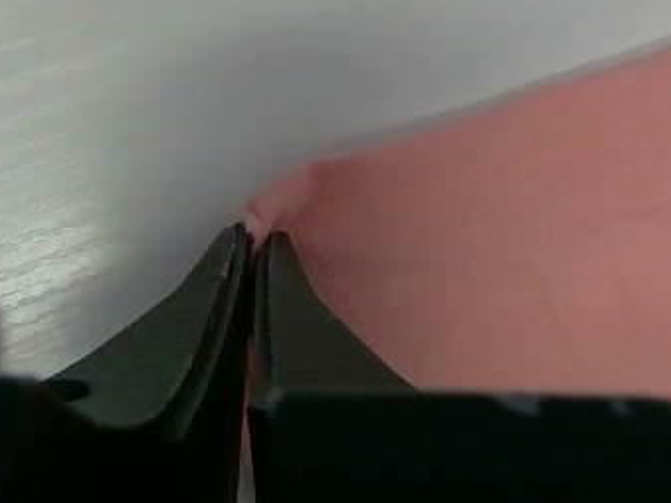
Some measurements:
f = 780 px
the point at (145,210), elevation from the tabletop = 0.0 cm
